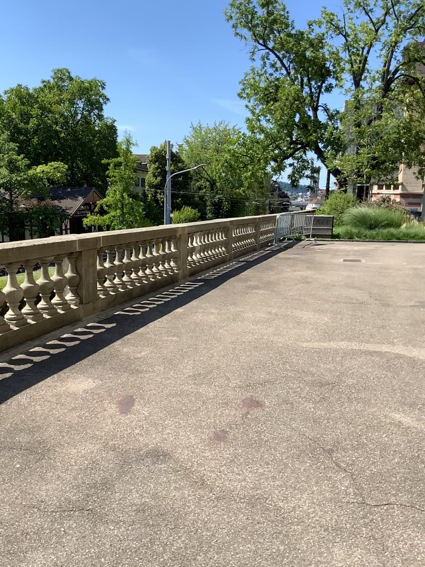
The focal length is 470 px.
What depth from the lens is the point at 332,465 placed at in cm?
271

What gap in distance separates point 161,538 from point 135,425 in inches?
44.8

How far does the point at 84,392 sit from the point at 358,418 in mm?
2125

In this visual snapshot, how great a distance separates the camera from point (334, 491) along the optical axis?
2453 mm

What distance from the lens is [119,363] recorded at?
453 centimetres

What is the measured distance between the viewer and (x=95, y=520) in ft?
7.44

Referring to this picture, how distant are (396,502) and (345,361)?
212 centimetres

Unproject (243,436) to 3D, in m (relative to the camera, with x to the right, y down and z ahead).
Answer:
(0.21, 1.03, 3.05)

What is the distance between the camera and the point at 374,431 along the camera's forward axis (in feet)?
10.2

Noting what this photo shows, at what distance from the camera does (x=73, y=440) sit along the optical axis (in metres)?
3.03

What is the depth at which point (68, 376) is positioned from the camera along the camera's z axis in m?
4.18

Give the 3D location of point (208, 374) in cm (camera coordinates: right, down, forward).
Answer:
(-3, 87, 421)

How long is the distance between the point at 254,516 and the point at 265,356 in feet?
8.03

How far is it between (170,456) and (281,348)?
7.64 feet

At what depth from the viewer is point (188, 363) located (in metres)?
4.52

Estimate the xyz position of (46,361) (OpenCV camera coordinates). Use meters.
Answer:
(-1.60, 0.81, 4.57)

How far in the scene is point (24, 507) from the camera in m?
2.37

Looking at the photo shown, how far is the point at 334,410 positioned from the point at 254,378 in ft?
2.73
